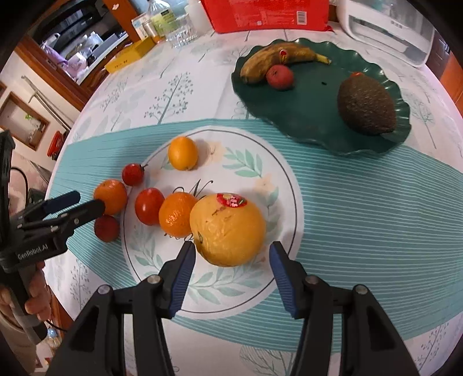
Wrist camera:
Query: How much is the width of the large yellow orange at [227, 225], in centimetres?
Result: 5 centimetres
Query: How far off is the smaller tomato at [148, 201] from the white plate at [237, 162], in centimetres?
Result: 9 centimetres
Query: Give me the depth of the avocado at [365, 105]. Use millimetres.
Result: 106 millimetres
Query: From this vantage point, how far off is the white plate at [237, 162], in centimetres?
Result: 17 centimetres
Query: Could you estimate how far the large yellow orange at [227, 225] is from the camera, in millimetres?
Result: 104 millimetres
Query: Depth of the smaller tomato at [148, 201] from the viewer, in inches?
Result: 6 inches
